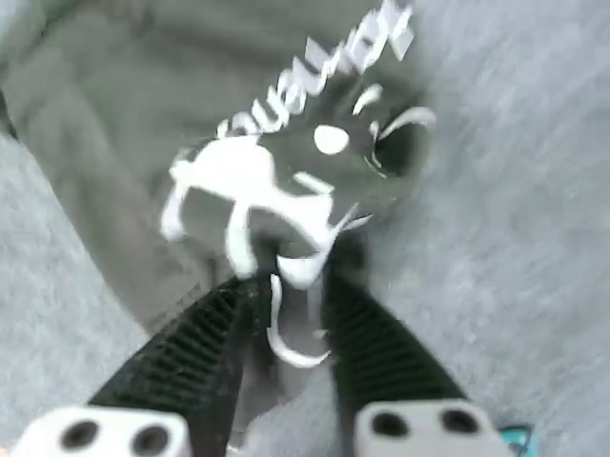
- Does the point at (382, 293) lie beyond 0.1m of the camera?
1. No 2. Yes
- 2
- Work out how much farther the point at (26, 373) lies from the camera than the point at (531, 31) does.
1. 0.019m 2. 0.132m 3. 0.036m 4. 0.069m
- 4
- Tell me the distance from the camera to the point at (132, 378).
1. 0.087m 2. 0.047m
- 1
